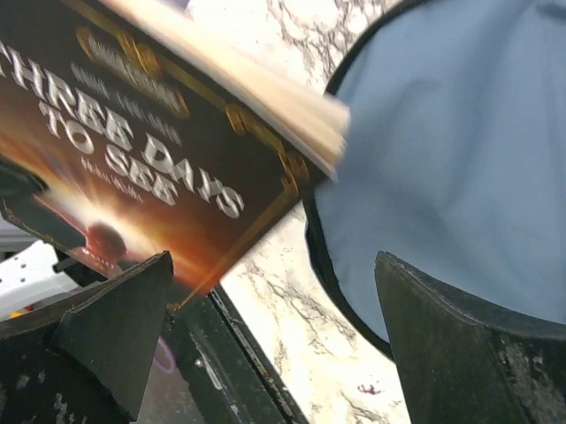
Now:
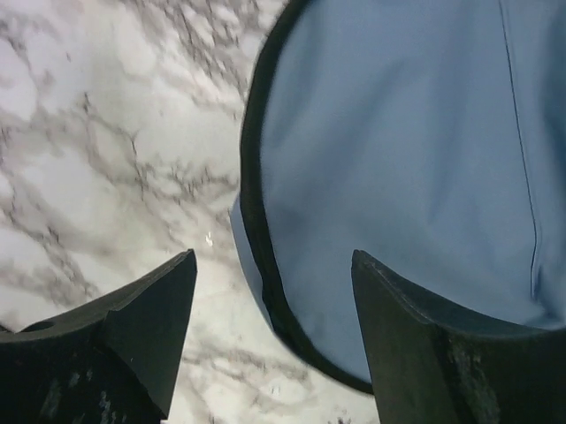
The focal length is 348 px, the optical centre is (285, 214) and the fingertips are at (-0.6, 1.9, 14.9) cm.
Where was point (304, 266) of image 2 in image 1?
[338, 222]
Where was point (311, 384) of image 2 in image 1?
[356, 345]
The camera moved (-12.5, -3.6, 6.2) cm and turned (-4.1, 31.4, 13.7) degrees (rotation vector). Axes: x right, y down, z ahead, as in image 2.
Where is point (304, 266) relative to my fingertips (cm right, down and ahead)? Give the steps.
Same point in image 1: (338, 222)
Lens distortion: small
With the camera's turn undone = (338, 222) rotated by (4.1, -31.4, -13.7) degrees = (138, 207)
Disparity in x = 138 - 304 = -166 px
Pixels from centre = 138 - 285 = -147 px
Depth = (focal length × move right - pixels from centre × move ahead) / disparity = (348 × (-12.5) - (-147) × 6.2) / (-166) = (-4350 - (-911.4)) / (-166) = -3438.6 / (-166) = 20.7 cm
Right of the camera = (x - centre x) × depth / focal length = (304 - 285) × 20.7 / 348 = 1.1 cm
Down from the camera = (y - centre y) × depth / focal length = (266 - 214) × 20.7 / 348 = 3.1 cm
From the fingertips = (right, down, depth) - fingertips = (1.1, 3.1, 20.7) - (-0.6, 1.9, 14.9) = (1.7, 1.2, 5.8) cm
Between the fingers? no
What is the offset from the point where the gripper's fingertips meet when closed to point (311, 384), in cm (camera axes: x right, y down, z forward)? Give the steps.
Same point in image 1: (356, 345)
Lens distortion: small
With the camera's turn undone = (356, 345) rotated by (4.1, -31.4, -13.7) degrees = (189, 322)
Disparity in x = 189 - 311 = -122 px
Pixels from centre = 189 - 285 = -96 px
Depth = (focal length × move right - pixels from centre × move ahead) / disparity = (348 × (-12.5) - (-96) × 6.2) / (-122) = (-4350 - (-595.2)) / (-122) = -3754.8 / (-122) = 30.8 cm
Right of the camera ≈ 2.3 cm
Down from the camera ≈ 15.2 cm
From the fingertips = (right, down, depth) - fingertips = (2.3, 15.2, 30.8) - (-0.6, 1.9, 14.9) = (2.9, 13.3, 15.9) cm
Between the fingers? no
